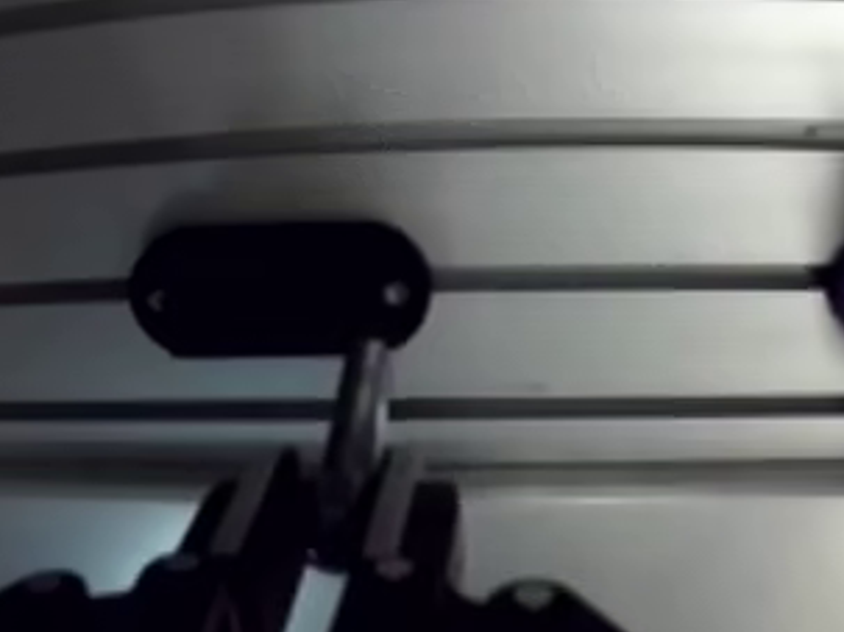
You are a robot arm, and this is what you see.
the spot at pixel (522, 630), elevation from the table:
228 mm.
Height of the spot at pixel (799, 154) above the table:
0 mm.
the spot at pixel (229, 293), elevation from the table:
18 mm.
